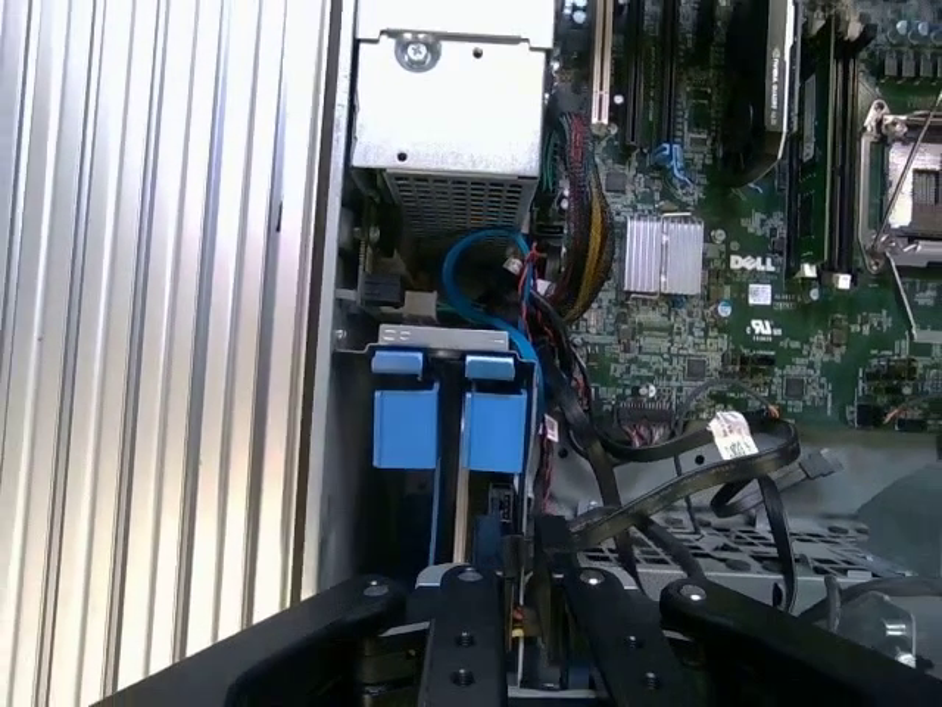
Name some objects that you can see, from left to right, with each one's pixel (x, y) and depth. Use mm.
- blue cable: [461, 305]; 260 mm
- black cable: [564, 395]; 236 mm
- black cable: [564, 351]; 261 mm
- multicolored wire bundle: [589, 251]; 258 mm
- black cable: [590, 533]; 186 mm
- silver heat sink: [663, 254]; 327 mm
- black cable: [710, 385]; 331 mm
- black graphics card: [761, 34]; 276 mm
- black cable: [774, 507]; 263 mm
- green motherboard: [824, 354]; 334 mm
- black cable: [833, 598]; 209 mm
- black cable: [907, 586]; 217 mm

